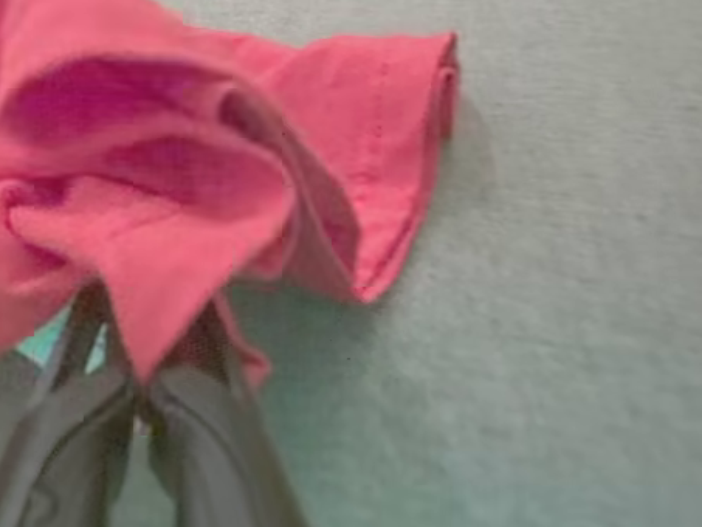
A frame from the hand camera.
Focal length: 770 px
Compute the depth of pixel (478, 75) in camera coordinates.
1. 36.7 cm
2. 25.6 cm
2.
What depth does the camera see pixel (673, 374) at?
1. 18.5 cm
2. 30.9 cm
1.
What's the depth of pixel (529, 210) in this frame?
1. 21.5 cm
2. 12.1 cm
1.
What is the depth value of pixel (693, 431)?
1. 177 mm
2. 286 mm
1.
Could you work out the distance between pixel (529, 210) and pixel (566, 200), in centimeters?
1.0 cm
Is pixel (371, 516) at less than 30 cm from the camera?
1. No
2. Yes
2.
